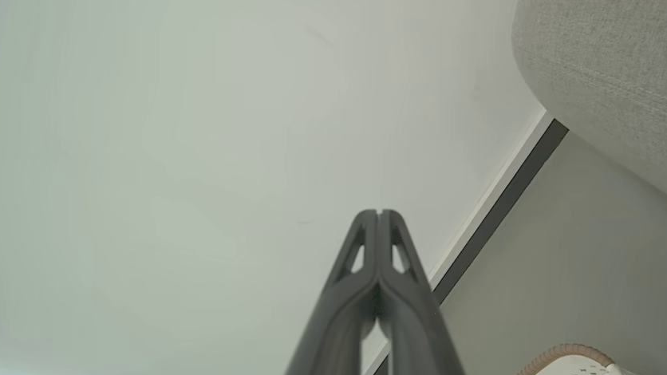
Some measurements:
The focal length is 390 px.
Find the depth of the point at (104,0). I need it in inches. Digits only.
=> 22.5
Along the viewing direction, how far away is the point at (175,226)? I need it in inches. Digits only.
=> 29.6
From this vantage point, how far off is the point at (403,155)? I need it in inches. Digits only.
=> 27.6
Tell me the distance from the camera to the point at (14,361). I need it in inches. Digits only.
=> 35.2
